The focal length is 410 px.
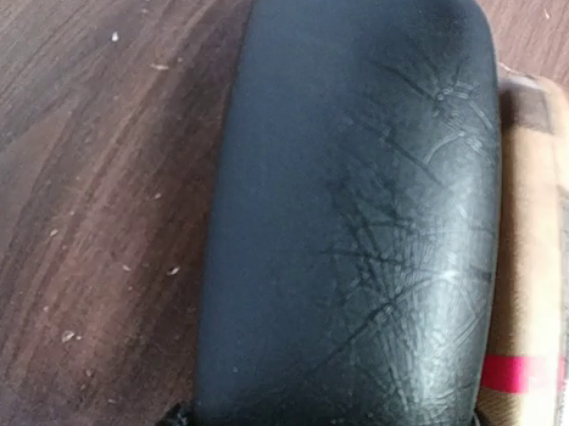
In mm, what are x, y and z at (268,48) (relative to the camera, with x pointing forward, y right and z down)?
(83, -4, -35)

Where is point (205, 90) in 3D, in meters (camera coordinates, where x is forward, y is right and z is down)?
(0.144, -0.029, -0.045)

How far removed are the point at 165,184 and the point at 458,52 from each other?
101mm

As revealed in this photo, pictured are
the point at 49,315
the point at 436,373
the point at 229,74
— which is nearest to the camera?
the point at 436,373

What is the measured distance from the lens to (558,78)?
172mm

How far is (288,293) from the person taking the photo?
7.2cm

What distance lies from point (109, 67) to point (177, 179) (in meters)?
0.053

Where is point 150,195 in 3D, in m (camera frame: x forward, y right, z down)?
(0.136, -0.046, -0.006)

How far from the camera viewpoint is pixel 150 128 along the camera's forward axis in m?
0.139

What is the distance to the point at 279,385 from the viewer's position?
0.069 meters

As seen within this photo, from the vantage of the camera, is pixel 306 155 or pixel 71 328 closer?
pixel 306 155

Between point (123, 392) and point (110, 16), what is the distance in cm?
14.2

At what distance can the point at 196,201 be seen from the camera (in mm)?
138

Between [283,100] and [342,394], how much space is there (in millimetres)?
56

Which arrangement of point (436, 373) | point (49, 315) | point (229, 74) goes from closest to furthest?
point (436, 373), point (49, 315), point (229, 74)

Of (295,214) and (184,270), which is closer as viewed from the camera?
(295,214)

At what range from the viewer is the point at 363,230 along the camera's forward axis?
7.1 centimetres

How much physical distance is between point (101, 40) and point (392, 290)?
14.2 cm

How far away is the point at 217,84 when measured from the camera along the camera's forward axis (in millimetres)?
145

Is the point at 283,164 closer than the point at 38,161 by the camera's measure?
Yes

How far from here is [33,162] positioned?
131 mm

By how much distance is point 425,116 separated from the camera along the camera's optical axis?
0.239ft

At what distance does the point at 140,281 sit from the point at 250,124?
77 mm
